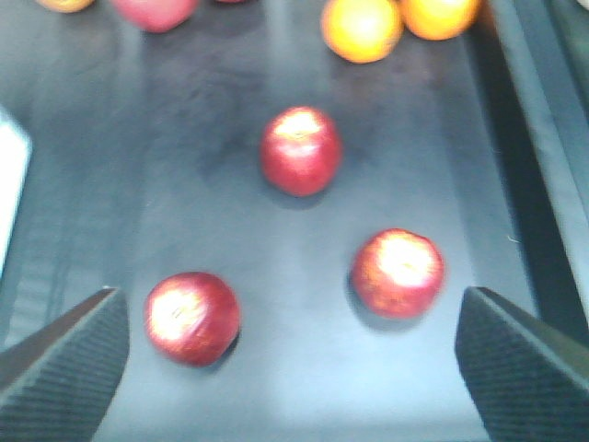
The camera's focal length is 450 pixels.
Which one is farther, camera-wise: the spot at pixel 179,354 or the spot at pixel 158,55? spot at pixel 158,55
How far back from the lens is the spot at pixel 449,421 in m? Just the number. 0.370
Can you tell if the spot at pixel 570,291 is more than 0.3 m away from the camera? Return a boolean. true
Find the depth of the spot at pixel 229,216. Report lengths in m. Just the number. 0.441
